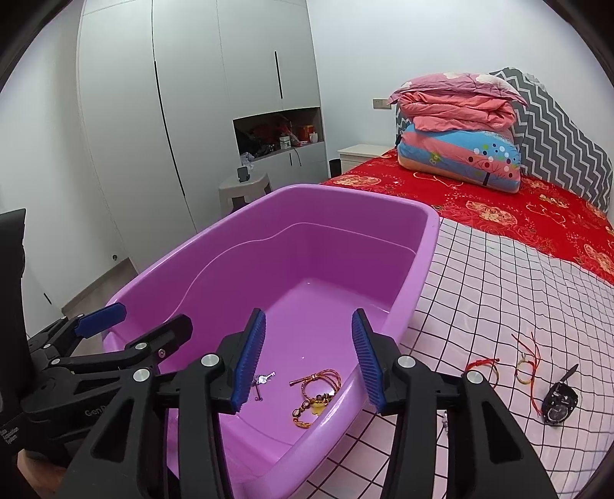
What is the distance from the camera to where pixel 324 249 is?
0.41 m

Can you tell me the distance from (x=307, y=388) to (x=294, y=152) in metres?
2.08

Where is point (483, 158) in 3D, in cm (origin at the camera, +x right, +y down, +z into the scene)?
(75.4, -44.4, 73.5)

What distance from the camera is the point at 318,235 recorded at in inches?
15.85

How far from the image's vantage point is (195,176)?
141.3 cm

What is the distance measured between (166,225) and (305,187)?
1.40 meters

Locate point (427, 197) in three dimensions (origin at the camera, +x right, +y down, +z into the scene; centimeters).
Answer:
(44.1, -23.9, 77.6)

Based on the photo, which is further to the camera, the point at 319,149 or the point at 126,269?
the point at 319,149

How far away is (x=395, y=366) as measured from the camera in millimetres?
79

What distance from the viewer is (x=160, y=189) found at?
4.136ft

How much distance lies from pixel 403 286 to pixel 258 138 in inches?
86.46

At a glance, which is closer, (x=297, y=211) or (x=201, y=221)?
(x=297, y=211)

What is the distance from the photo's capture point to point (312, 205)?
38.1 cm

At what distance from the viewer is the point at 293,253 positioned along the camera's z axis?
0.42m

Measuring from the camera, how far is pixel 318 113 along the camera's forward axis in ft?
6.77

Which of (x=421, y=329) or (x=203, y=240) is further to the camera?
(x=421, y=329)

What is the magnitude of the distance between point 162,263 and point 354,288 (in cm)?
30.7

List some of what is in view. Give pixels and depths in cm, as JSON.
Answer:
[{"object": "checked sheet", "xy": [499, 291], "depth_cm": 36.8}]
